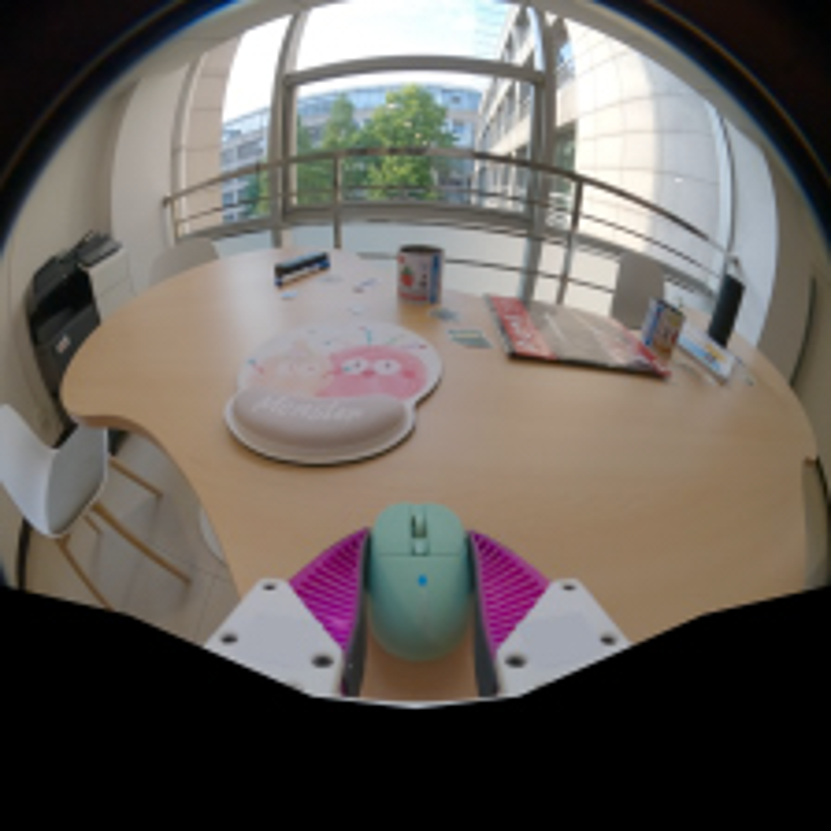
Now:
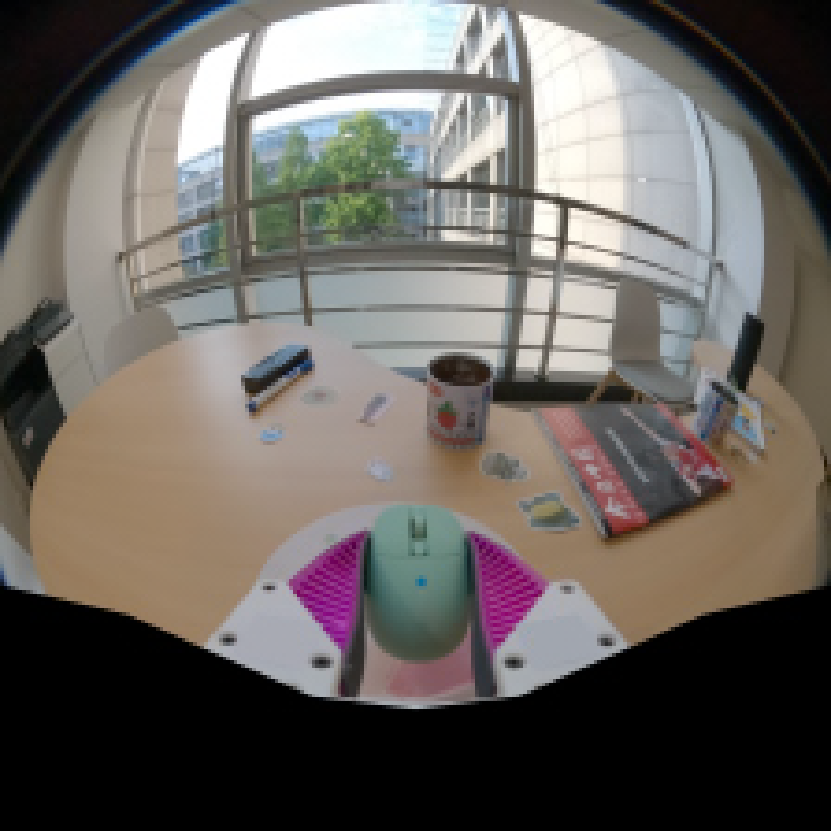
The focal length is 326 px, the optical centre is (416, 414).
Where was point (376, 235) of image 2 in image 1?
[407, 195]
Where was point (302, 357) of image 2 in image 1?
[320, 259]
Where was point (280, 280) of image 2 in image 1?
[315, 227]
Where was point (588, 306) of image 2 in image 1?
[597, 275]
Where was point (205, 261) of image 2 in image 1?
[248, 207]
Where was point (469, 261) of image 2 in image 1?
[489, 223]
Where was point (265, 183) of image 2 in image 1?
[309, 145]
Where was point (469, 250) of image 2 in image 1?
[491, 214]
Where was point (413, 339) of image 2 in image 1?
hidden
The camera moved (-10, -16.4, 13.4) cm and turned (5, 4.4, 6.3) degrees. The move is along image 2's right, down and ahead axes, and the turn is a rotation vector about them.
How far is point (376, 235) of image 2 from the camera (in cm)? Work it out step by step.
Match in image 1: (407, 195)
Lens distortion: too large to triangulate
Estimated depth: about 143.9 cm
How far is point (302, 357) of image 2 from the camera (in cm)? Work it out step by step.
Match in image 1: (320, 259)
Lens distortion: too large to triangulate
Estimated depth: about 51.0 cm
